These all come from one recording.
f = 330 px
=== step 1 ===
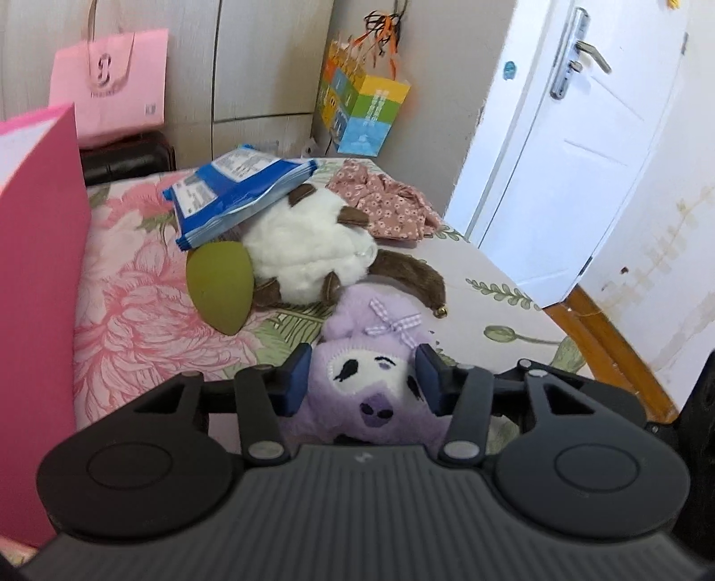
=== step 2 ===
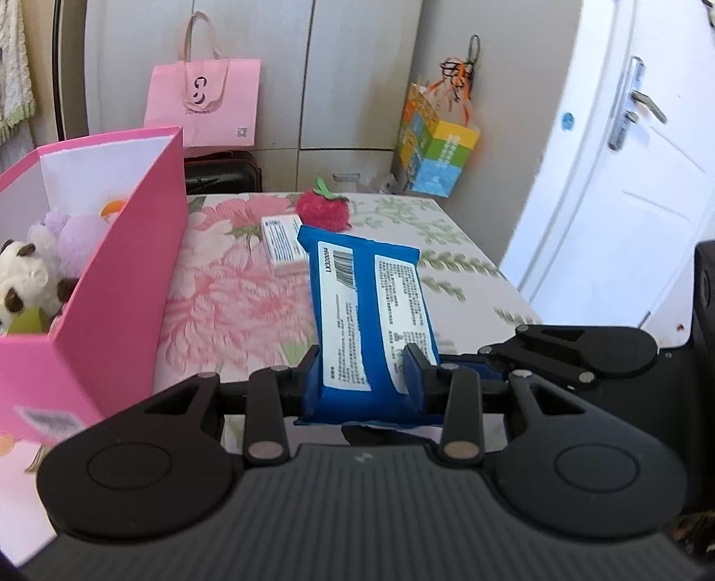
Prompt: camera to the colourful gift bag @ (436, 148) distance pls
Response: 70.8 centimetres

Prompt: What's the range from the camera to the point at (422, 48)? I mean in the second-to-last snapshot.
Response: 57.9 centimetres

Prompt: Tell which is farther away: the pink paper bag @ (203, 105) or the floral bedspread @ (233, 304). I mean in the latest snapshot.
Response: the pink paper bag

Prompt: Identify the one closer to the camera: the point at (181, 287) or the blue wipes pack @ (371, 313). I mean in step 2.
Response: the blue wipes pack @ (371, 313)

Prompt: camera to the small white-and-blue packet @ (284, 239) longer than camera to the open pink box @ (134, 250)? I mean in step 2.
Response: yep

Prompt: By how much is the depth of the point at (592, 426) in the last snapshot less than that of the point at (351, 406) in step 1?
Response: 6.8 centimetres

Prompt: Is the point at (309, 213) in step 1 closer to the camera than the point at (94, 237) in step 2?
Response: yep

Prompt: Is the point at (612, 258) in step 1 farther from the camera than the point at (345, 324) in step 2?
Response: yep

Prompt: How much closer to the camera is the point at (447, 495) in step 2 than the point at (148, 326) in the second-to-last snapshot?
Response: 13.0 centimetres

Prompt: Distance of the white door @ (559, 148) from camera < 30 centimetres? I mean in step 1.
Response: nope

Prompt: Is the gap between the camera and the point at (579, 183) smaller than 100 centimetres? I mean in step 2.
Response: yep

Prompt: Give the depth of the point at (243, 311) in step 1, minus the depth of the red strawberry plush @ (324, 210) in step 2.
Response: -17.0 centimetres

